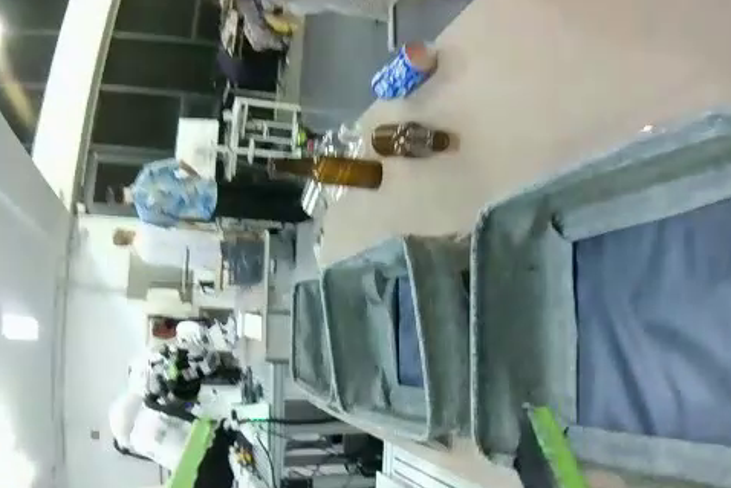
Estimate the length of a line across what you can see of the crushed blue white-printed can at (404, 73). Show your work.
Physical size ≈ 5.4 cm
Edges: (391, 60), (417, 86)
Size in the image = √((417 - 391)² + (86 - 60)²) = 37 px
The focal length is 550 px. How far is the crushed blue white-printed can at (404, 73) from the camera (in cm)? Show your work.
Depth = focal length · physical size / size in the image = 550 · 5.4 / 37 = 80.3 cm
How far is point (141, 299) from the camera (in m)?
5.372
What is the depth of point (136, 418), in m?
1.121
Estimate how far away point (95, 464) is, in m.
5.154
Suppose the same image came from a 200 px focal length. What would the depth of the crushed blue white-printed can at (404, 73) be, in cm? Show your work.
Depth = focal length · physical size / size in the image = 200 · 5.4 / 37 = 29.2 cm
